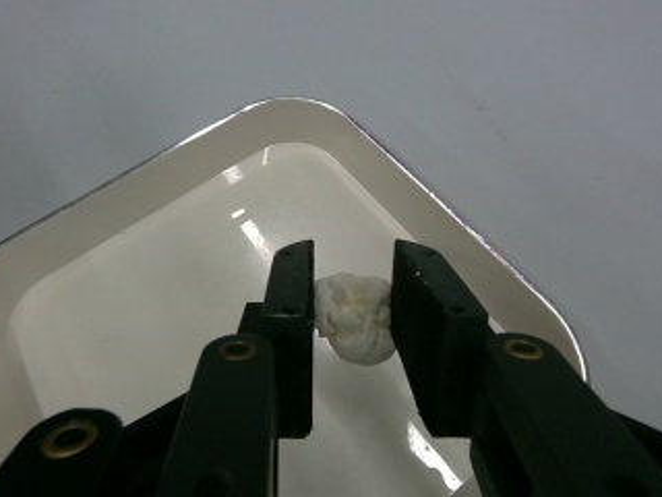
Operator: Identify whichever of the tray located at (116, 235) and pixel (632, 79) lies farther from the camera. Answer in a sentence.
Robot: Looking at the tray located at (116, 235) and pixel (632, 79), the one further back is pixel (632, 79).
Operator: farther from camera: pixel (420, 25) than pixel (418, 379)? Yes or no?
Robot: Yes
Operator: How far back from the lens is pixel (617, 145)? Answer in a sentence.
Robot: Pixel (617, 145) appears at a camera distance of 17.7 cm.
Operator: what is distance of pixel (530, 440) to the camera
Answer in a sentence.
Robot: From where the picture was taken, pixel (530, 440) is about 5.4 cm away.
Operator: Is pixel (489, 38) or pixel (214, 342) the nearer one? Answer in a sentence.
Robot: Weighing pixel (489, 38) against pixel (214, 342) for camera distance, the nearer is pixel (214, 342).
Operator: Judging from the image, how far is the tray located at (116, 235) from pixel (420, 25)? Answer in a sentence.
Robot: The vector from the tray located at (116, 235) to pixel (420, 25) has a length of 17.0 cm.
